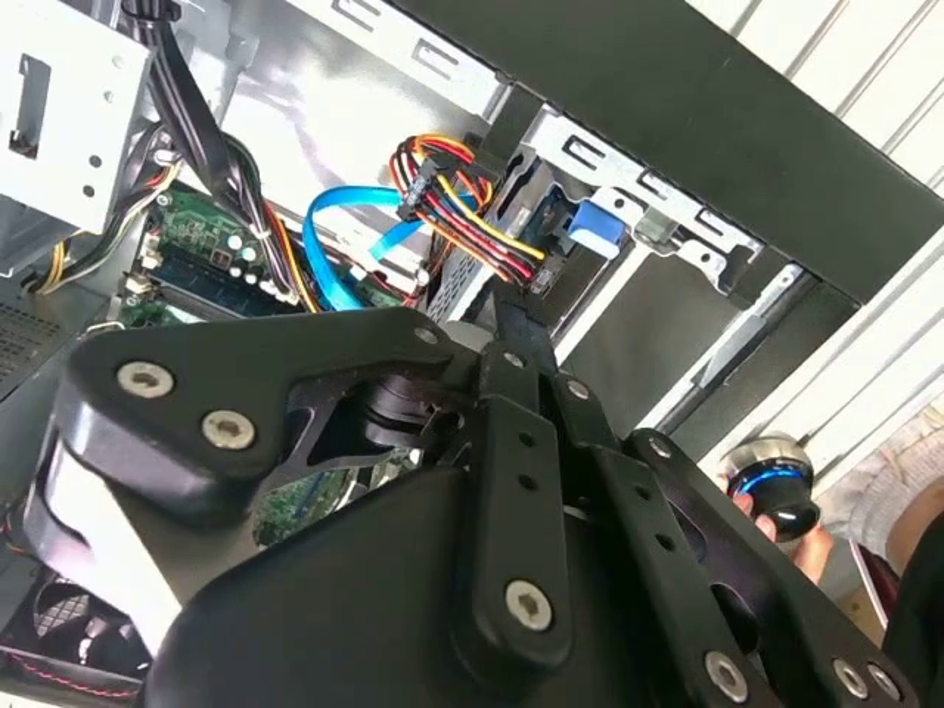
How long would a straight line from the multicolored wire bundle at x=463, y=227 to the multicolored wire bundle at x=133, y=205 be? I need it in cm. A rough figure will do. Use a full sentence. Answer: The actual distance between the multicolored wire bundle at x=463, y=227 and the multicolored wire bundle at x=133, y=205 is close to 22 cm.
